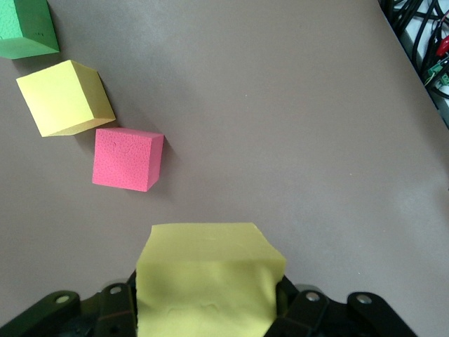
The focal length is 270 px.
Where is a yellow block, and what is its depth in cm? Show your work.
Pixel: (64, 95)
Opposite edges: (31, 112), (103, 85)
Size in pixels = sqrt((103 - 31)^2 + (112 - 85)^2) = 77 px
Actual size: about 8.2 cm
Distance from the camera = focal length * actual size / size in pixels = 270 * 8.2 / 77 = 28.8 cm
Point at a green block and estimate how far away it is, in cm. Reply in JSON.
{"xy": [27, 31], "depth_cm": 27.3}
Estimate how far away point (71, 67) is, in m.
0.272
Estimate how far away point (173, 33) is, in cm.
32.4
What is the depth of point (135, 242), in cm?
37.4
